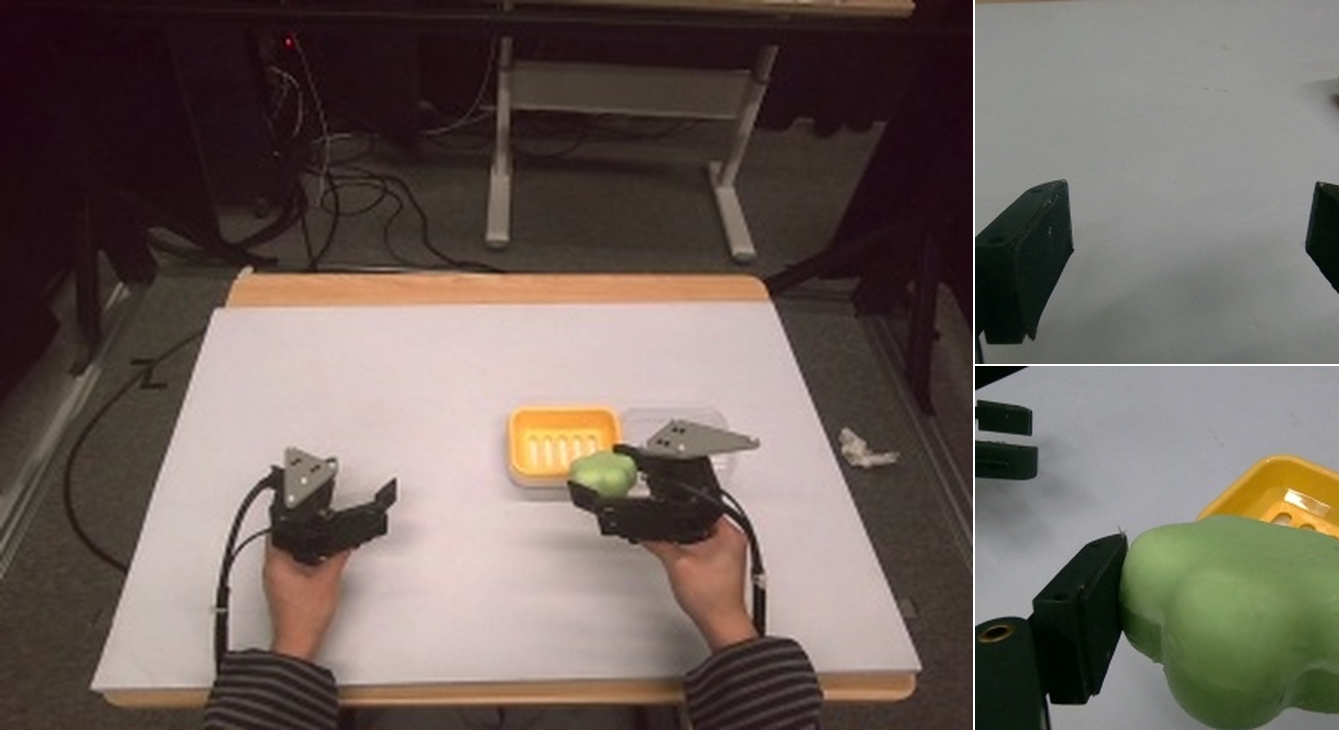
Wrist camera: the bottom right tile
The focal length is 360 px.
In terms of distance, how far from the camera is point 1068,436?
0.36m

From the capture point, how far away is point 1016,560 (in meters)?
0.27

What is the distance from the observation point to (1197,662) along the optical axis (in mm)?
63

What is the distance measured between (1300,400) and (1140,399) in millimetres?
164

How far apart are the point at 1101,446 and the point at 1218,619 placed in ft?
0.99

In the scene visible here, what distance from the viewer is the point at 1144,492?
11.17 inches

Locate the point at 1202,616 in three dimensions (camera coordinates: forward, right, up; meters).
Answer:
(0.064, 0.008, -0.012)

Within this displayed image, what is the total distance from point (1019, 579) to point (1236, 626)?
0.22 m

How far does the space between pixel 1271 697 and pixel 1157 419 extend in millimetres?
323

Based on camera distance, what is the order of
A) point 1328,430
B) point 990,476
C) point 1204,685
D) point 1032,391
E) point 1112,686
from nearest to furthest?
1. point 1204,685
2. point 1112,686
3. point 990,476
4. point 1328,430
5. point 1032,391

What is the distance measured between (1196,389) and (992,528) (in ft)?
0.78

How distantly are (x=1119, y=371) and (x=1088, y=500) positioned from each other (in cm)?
22.2

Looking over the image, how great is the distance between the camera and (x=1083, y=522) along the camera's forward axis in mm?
278

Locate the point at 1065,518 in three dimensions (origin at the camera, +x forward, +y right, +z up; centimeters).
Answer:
(28.5, -6.8, 2.3)

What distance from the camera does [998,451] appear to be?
25.3 centimetres

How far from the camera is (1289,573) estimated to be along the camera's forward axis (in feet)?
0.22

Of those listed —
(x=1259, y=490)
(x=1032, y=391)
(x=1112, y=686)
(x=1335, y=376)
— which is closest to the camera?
(x=1112, y=686)

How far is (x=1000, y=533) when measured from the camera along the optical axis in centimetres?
29.1

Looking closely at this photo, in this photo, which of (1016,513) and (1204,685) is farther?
(1016,513)

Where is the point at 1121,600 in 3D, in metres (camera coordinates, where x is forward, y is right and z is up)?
(0.085, -0.008, -0.012)

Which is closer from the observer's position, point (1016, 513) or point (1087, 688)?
point (1087, 688)

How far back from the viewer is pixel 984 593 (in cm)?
25.6
